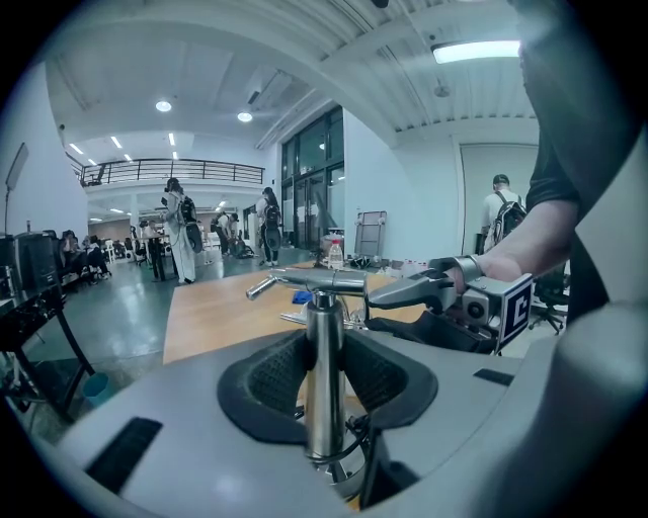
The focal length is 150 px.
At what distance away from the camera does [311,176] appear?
13.606ft

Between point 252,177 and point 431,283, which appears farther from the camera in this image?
point 252,177

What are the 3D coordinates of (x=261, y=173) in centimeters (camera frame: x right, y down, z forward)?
(-240.3, -322.0, 522.6)

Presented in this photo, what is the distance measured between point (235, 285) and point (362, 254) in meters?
2.753

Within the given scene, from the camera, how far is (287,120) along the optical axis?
12.197 ft

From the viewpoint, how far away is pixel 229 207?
4.957 m

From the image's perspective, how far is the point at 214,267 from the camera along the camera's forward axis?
2.679 m

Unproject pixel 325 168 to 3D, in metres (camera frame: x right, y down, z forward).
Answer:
(0.035, -2.342, 3.707)

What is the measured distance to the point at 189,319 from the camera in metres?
0.380

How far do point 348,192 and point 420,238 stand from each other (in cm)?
178.0

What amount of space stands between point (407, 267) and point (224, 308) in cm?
277.6

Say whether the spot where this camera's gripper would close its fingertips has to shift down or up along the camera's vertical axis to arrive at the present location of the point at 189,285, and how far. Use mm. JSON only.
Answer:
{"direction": "down", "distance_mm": 99}

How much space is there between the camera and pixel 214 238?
3.765 metres

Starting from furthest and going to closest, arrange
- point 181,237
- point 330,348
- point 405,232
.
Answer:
1. point 405,232
2. point 181,237
3. point 330,348

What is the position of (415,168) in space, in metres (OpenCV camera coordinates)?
(1.605, -1.558, 2.232)

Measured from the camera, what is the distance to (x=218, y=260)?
3.229 m

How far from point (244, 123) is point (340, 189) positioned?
4262 millimetres

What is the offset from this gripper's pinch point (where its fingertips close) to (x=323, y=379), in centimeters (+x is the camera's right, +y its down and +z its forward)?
(-0.8, 3.8, -1.4)

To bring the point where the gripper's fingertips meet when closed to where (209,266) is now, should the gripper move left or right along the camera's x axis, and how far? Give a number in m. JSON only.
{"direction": "left", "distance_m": 2.377}

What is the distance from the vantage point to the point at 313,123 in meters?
3.797

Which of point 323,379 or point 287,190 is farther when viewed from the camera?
point 287,190

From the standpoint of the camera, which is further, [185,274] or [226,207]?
[226,207]

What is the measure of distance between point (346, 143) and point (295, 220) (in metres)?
2.771

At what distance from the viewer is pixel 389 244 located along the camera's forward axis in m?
2.810

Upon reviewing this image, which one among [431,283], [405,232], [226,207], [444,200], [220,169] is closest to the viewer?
[431,283]

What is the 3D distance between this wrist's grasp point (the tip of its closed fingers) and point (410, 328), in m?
0.118

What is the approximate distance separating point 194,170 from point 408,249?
20.863 feet
